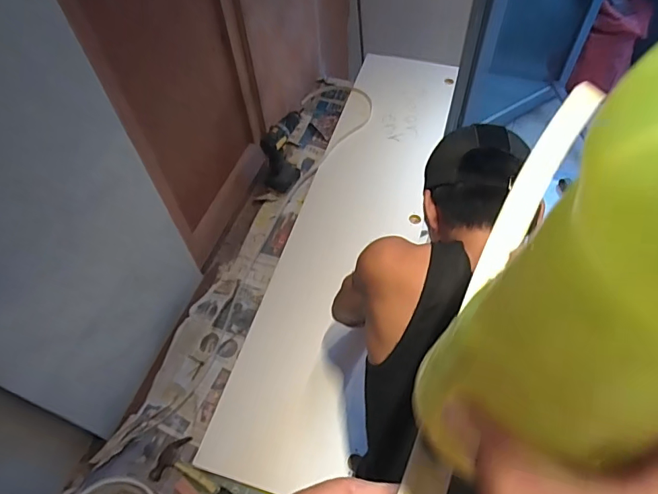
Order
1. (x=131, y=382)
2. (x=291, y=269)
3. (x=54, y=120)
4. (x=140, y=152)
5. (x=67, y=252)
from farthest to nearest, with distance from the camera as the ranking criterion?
(x=291, y=269) > (x=131, y=382) > (x=140, y=152) > (x=67, y=252) > (x=54, y=120)

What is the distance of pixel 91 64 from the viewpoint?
72.7 centimetres

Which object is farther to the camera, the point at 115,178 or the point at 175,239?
the point at 175,239

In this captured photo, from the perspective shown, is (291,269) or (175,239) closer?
(175,239)

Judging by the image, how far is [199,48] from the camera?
39.56 inches

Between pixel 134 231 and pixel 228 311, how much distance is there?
0.303 meters

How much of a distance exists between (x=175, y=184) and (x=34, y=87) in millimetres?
422

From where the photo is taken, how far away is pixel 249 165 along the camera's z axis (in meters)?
1.275

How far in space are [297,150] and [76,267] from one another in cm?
76.5

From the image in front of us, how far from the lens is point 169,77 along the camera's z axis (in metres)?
0.943

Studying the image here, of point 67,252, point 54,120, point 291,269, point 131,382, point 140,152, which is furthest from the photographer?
point 291,269

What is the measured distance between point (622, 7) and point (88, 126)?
240.4 centimetres

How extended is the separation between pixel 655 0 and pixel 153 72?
2298mm

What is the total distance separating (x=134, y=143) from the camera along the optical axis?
0.892 m

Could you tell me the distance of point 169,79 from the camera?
948 millimetres

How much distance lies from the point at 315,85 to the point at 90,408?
3.631 ft

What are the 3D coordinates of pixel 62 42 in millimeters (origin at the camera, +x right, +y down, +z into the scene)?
(-387, -296, 665)

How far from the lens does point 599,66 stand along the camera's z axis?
90.18 inches

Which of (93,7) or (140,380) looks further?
(140,380)

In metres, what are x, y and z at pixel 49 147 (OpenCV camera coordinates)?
(-0.429, -0.152, 0.702)

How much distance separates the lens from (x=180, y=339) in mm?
1089

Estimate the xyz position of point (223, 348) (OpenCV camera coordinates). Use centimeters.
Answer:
(-24.9, 24.0, 107.7)

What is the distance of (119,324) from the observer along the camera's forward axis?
3.101ft
